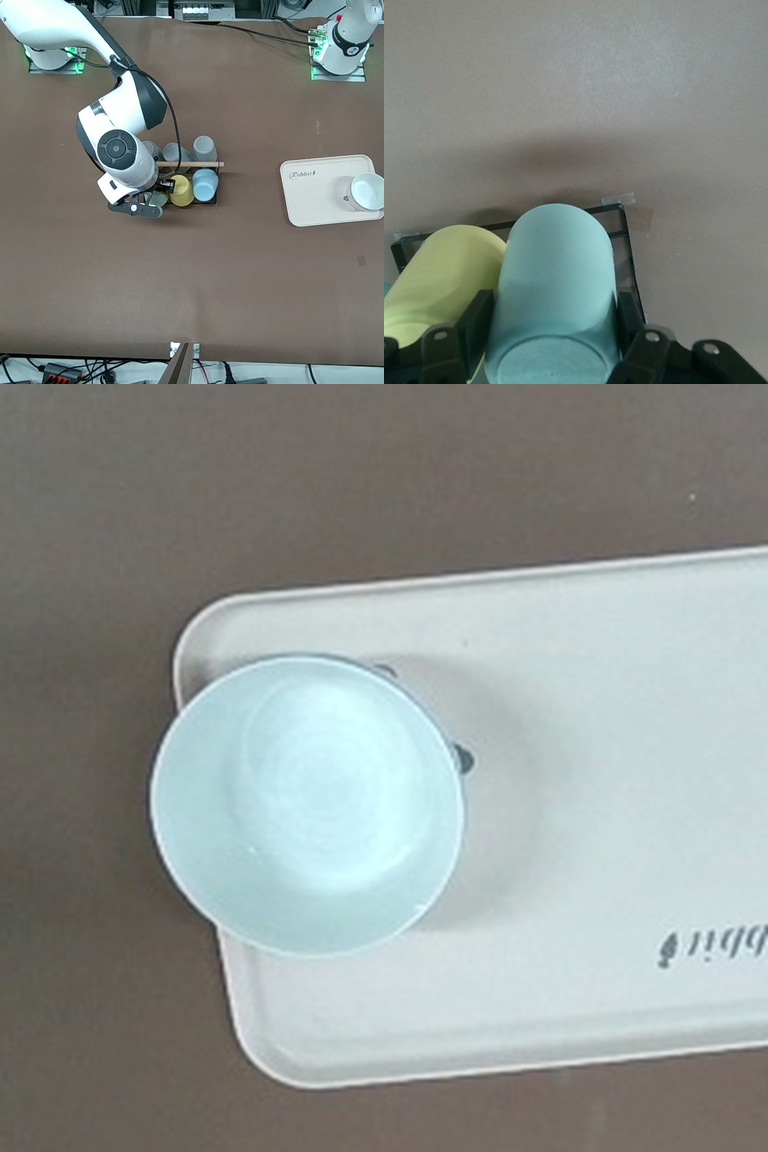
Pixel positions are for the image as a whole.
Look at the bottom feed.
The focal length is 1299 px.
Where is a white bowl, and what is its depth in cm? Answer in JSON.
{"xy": [312, 799], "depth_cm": 53.7}
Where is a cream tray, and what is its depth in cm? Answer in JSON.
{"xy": [716, 746], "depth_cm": 55.3}
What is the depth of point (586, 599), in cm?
53.4
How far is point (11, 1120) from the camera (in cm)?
59.3
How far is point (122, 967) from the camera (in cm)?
57.4
